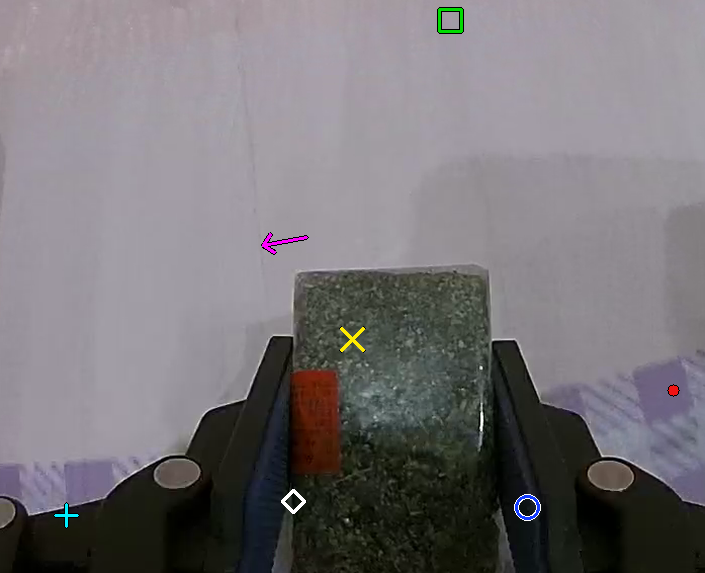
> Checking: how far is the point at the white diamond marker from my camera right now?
About 104 millimetres
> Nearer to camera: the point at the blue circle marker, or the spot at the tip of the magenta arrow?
The point at the blue circle marker
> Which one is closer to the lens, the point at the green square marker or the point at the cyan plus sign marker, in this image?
The point at the cyan plus sign marker
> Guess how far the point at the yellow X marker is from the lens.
About 108 millimetres
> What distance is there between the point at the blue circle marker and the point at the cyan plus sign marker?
About 65 millimetres
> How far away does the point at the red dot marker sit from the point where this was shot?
About 123 millimetres
